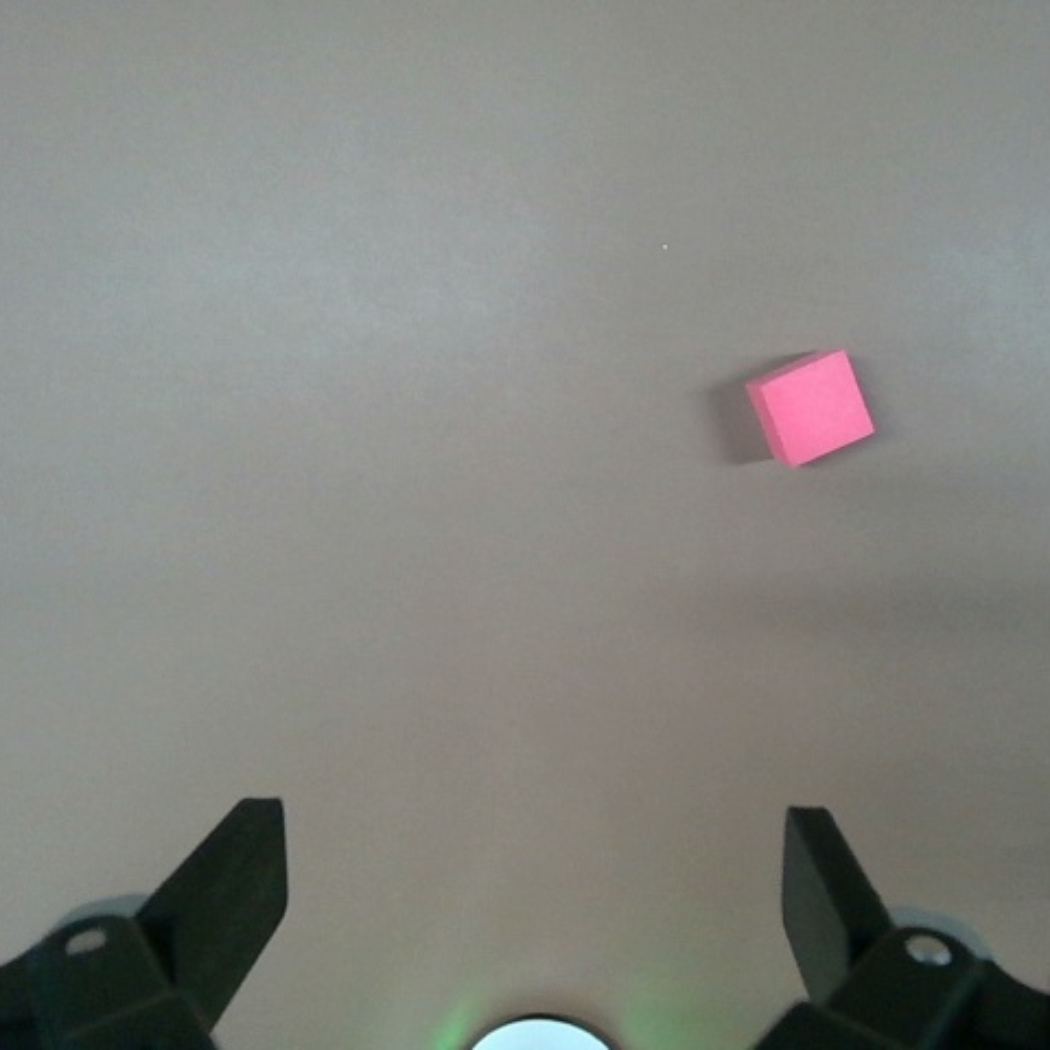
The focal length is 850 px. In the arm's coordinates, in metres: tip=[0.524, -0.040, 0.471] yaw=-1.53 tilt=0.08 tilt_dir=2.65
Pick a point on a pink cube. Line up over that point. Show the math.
Pink cube: at (808, 403)
Going straight down, the gripper lands at: (601, 517)
Gap right in the image ≈ 0.139 m
Gap up in the image ≈ 0.081 m
Image right, in the arm's axes = (cos(yaw), sin(yaw)) = (cos(-1.53), sin(-1.53)) = (0.041, -0.999)
Image up, in the arm's axes = (-sin(yaw), cos(yaw)) = (0.999, 0.041)
Move = gap right * image right + gap up * image up = 0.139 * (0.041, -0.999) + 0.081 * (0.999, 0.041) = (0.087, -0.136) m
New position = tip + move = (0.524, -0.040) + (0.087, -0.136) = (0.611, -0.176) m
Length of the move = sqrt(0.087^2 + (-0.136)^2) = 0.161 m
Lined up before moving (within 0.02 m)? 0.161 >= 0.02, so no
